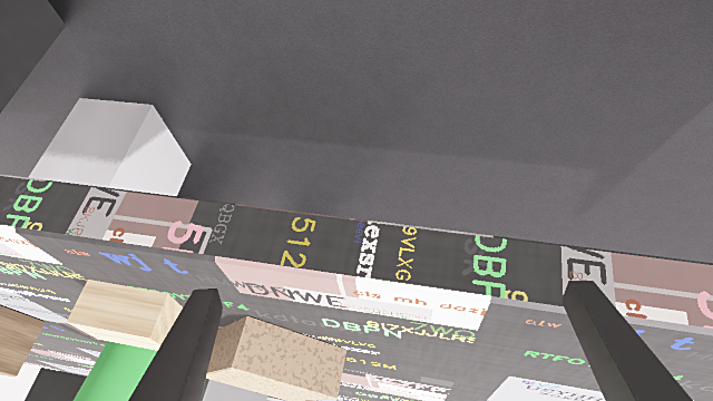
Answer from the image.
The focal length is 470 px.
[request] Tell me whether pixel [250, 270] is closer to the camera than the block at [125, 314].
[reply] Yes
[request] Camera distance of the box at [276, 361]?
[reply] Around 271mm
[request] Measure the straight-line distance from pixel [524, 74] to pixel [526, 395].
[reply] Around 1089mm
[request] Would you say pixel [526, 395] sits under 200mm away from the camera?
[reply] No
